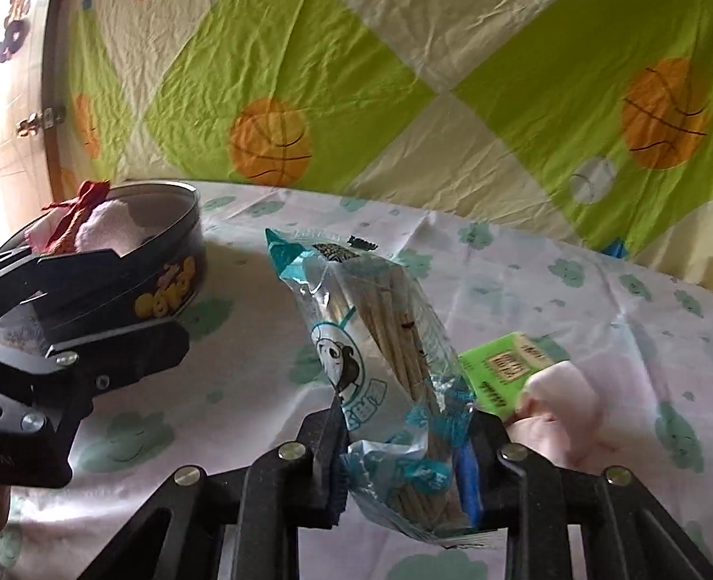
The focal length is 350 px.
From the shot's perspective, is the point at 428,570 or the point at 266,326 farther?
the point at 266,326

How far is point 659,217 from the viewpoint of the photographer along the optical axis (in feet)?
1.091

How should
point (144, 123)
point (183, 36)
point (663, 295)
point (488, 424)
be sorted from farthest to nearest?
1. point (144, 123)
2. point (183, 36)
3. point (663, 295)
4. point (488, 424)

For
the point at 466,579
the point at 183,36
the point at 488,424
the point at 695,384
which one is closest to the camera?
the point at 488,424

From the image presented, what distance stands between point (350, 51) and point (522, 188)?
284mm

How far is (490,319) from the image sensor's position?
0.269 m

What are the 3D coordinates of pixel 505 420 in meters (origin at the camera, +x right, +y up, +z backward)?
(0.075, -0.067, -0.160)

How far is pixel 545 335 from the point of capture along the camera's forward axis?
252 mm

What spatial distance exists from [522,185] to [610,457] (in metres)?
0.358

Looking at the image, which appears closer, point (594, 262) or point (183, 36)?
point (594, 262)

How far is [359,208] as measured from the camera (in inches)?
18.60

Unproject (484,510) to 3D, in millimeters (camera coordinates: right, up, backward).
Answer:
(26, -48, -61)

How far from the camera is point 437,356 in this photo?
0.312 feet

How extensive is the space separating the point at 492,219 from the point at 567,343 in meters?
0.248

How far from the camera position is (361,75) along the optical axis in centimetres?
38.6

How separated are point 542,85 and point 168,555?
48.2cm

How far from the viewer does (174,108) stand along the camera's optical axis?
0.496m

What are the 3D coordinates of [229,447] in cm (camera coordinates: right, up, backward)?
(-7.0, -8.3, -16.7)

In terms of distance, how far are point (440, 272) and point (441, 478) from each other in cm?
26.6

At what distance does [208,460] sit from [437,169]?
1.383 feet

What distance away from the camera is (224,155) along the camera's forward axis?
52.2 cm

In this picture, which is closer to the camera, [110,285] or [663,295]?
[110,285]

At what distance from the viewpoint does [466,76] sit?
34.9 cm
